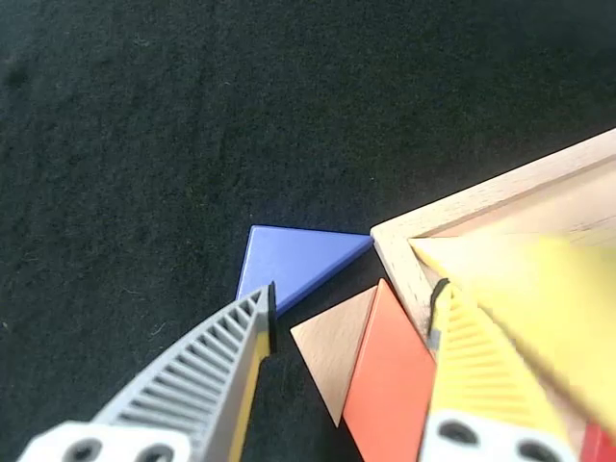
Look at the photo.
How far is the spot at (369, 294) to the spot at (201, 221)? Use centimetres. 8.0 cm
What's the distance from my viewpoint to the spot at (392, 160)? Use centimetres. 18.9 cm
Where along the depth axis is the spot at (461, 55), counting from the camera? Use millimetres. 206 mm
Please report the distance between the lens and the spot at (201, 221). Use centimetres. 19.0 cm
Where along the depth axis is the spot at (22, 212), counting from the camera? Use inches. 8.1 in
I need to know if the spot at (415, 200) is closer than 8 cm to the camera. no
